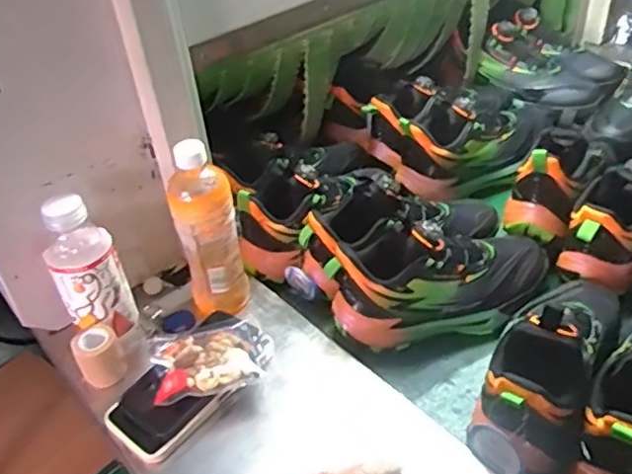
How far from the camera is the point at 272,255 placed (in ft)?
2.486

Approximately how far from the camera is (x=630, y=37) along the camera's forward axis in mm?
1161

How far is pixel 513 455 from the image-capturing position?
20.75 inches

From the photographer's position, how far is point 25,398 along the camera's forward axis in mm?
1447

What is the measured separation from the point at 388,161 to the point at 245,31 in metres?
0.303

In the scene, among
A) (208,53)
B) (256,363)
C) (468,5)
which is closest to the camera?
(256,363)

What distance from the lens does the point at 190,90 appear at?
0.666 metres

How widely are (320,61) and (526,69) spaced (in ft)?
1.274

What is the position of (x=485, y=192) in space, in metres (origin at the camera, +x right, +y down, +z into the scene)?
(0.237, -0.063, 0.880)

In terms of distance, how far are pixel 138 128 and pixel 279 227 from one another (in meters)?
0.194

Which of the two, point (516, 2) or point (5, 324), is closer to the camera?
point (516, 2)

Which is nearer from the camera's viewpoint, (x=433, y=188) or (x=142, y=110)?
(x=142, y=110)

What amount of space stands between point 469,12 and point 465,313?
1.705 ft

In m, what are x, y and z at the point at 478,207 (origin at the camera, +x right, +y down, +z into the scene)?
(0.204, -0.037, 0.793)

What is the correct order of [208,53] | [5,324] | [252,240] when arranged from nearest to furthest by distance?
[208,53] < [252,240] < [5,324]

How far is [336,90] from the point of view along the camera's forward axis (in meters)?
0.912

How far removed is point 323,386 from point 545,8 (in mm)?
825

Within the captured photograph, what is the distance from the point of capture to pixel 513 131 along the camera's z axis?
0.881m

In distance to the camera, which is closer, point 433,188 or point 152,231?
point 152,231

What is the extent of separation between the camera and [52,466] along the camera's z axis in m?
1.223

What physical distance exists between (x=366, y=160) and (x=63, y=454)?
33.45 inches

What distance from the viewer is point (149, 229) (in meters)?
0.732

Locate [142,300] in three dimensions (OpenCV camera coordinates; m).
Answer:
(-0.209, 0.077, 0.747)
